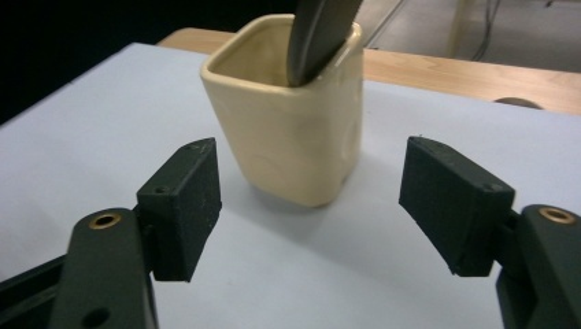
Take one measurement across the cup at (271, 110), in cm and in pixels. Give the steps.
Physical span ≈ 10.0 cm
Endpoints: (214, 110), (362, 110)
Span in pixels = 362 - 214 = 148 px
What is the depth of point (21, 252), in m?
0.247
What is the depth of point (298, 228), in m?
0.222
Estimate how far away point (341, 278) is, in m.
0.193
